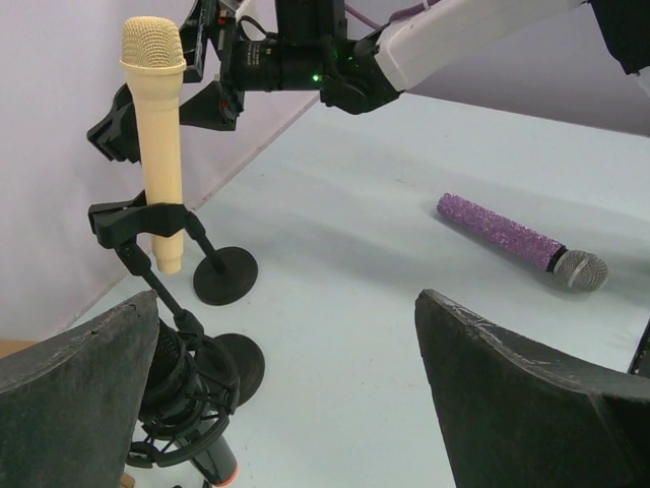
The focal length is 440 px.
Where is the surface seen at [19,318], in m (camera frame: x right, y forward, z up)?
(-0.492, 0.662, -0.120)

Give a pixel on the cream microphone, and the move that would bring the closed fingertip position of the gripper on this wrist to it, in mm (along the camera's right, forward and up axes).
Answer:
(159,132), offset (-123, 202, 111)

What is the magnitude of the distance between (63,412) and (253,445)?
1.614 ft

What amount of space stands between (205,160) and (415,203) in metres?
0.411

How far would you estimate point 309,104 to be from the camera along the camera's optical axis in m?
1.014

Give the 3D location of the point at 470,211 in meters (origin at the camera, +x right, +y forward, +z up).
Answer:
(0.214, 0.664, 0.047)

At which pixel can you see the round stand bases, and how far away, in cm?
(225,277), 69.2 cm

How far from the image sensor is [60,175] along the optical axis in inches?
25.13

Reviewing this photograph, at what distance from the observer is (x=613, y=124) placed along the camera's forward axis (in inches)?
31.89

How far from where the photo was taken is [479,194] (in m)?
0.723

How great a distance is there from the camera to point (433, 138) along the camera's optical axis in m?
0.838

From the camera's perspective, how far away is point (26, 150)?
1.934ft

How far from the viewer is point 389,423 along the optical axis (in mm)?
517

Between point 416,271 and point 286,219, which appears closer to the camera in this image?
point 416,271

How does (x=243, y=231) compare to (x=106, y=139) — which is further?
(x=243, y=231)

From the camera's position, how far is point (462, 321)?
4.46 inches

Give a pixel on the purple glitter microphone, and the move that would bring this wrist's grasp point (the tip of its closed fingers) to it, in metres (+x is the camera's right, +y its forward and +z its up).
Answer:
[512,235], offset (0.269, 0.471, 0.031)

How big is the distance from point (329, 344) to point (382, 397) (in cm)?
10.1

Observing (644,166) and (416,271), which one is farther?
(644,166)

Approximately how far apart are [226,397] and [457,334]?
8.51 inches
